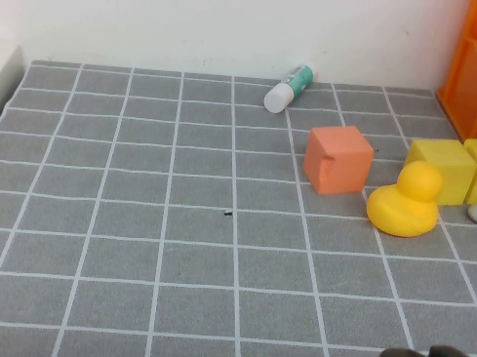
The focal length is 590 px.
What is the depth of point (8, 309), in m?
0.37
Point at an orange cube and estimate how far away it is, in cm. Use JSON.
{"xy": [337, 158], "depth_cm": 46.0}
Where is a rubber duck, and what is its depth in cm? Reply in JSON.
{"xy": [403, 210], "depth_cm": 43.2}
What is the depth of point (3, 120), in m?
0.54
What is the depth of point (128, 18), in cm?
60.4
